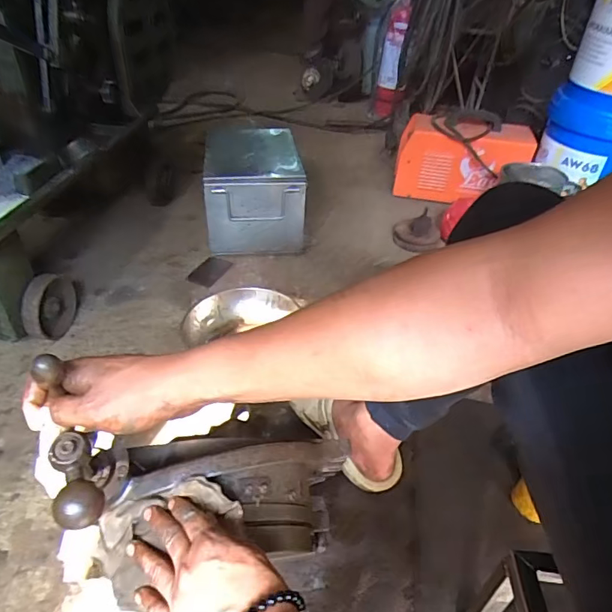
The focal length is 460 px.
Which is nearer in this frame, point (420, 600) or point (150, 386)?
point (150, 386)

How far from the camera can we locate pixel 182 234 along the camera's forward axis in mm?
1462

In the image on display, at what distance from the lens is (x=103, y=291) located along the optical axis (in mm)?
1140

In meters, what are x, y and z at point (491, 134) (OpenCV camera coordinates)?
(0.591, -0.547, 1.454)

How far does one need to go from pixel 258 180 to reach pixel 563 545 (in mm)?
1012

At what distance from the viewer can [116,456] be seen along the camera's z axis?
41.1 cm

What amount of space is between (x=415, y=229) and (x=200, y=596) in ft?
3.795

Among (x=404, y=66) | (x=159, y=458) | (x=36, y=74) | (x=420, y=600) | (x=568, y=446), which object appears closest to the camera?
(x=568, y=446)

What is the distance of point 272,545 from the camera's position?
0.437 m

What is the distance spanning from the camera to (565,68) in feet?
4.881

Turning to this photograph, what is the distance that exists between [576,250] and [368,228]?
1.232 m

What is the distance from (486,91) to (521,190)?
5.130ft

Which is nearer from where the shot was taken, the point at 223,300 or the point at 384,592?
the point at 384,592

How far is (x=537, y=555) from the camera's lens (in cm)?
43.0

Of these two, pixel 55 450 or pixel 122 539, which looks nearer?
pixel 55 450

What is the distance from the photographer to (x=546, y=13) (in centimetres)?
134.7

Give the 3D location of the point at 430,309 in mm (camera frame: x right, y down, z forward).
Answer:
(73, 2, 268)

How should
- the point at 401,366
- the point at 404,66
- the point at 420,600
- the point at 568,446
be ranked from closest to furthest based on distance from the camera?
1. the point at 401,366
2. the point at 568,446
3. the point at 420,600
4. the point at 404,66

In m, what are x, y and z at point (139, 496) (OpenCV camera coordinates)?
(-0.150, 0.172, 0.413)

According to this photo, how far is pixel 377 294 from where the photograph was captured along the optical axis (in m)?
0.285

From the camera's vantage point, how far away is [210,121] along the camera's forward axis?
8.509ft

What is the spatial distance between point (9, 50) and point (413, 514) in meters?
1.349

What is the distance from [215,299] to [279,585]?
0.741 meters
